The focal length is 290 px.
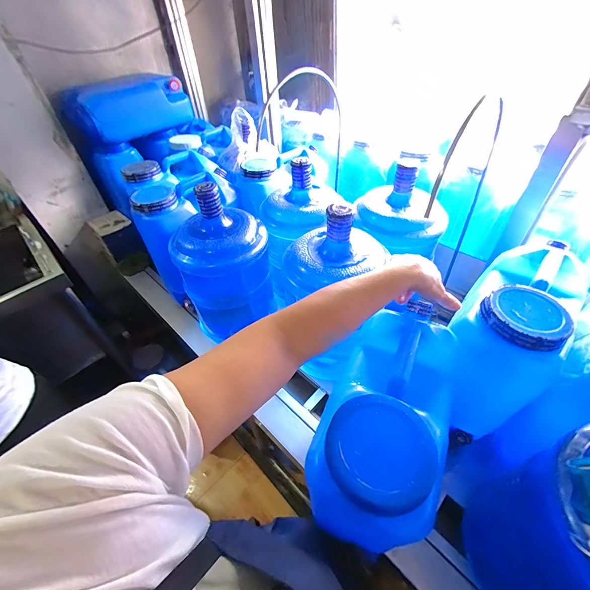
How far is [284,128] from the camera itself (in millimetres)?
1317

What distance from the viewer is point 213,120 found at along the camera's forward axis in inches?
64.65

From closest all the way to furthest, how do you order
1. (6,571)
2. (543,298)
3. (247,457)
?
1. (6,571)
2. (543,298)
3. (247,457)

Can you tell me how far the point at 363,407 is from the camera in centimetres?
35.9

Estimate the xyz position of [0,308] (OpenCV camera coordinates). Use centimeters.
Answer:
(-83.3, 3.8, 82.4)

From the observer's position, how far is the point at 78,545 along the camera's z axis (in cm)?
14.6

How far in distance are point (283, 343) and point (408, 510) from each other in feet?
0.69

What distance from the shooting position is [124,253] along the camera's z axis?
4.282 ft

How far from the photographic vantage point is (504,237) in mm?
756

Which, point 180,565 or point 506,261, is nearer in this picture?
point 180,565

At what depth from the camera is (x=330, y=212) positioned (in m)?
0.59

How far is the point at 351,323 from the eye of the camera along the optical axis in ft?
1.18

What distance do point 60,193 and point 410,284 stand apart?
4.637ft

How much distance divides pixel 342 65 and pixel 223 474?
191.1 centimetres

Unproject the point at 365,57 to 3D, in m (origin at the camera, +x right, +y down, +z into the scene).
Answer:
(0.315, -1.058, 1.297)

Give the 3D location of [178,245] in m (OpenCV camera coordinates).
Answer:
(-0.310, -0.132, 0.775)

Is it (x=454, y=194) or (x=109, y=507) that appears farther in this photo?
(x=454, y=194)

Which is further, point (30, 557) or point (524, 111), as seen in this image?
point (524, 111)

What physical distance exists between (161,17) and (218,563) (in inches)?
73.76

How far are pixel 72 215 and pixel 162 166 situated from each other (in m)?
0.57

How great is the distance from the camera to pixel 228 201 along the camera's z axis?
3.150ft

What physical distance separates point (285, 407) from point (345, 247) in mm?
483

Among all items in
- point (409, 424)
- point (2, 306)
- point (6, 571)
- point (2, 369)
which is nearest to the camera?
point (6, 571)
